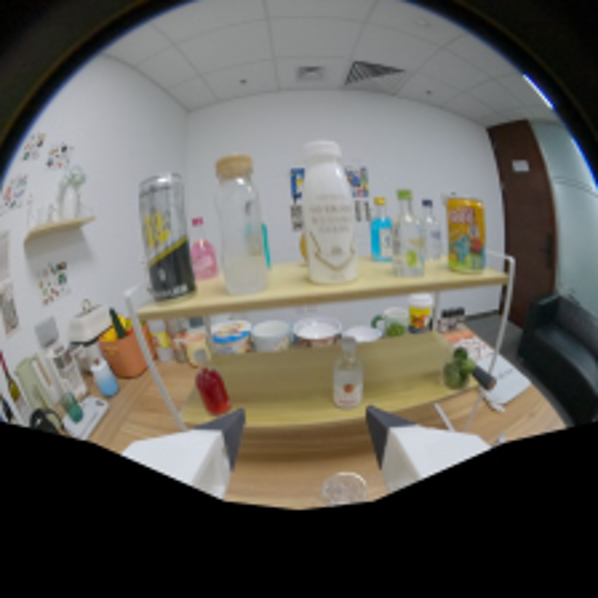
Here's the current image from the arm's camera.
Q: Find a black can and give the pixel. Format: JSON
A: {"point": [166, 238]}
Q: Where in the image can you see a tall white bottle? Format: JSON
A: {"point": [327, 212]}
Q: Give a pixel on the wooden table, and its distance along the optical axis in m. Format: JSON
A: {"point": [286, 471], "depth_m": 0.335}
